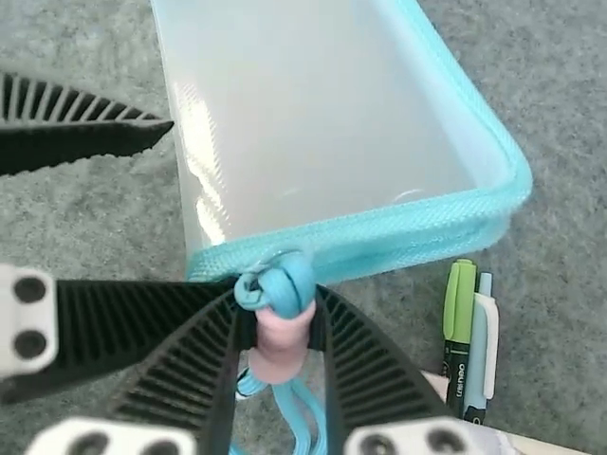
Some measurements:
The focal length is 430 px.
the white pen at (486,334) to the spot at (49,35) straight line: 285 millimeters
the green pen at (460,323) depth value: 208 millimeters
farther item, the spot at (41,307) vs the white pen at (486,334): the white pen at (486,334)
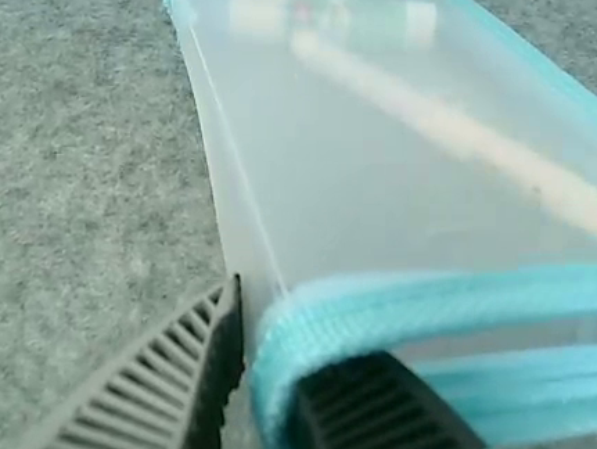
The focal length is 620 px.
the white-and-green stick at (333,14) to the white pen at (457,136) straight line: 78 millimeters
the pouch at (430,190) depth value: 203 millimeters
farther item, the white-and-green stick at (333,14) vs the white pen at (457,136): the white-and-green stick
